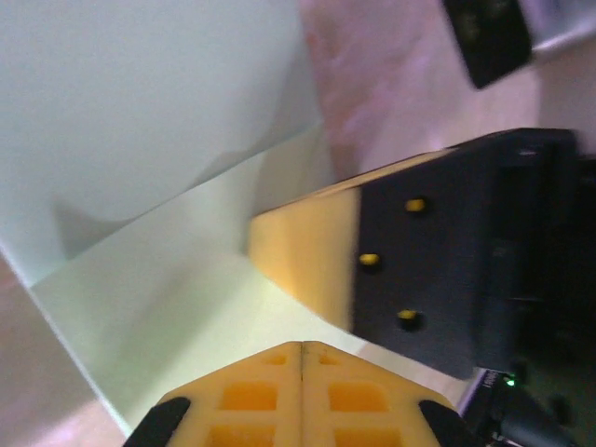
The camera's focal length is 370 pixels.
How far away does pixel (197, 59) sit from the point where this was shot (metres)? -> 0.095
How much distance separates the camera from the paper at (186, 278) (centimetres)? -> 10.2
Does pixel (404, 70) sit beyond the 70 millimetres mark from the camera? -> yep
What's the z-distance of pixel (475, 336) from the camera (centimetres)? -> 9.0
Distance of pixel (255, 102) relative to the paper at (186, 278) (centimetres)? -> 5.5
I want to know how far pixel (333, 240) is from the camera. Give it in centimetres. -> 8.9
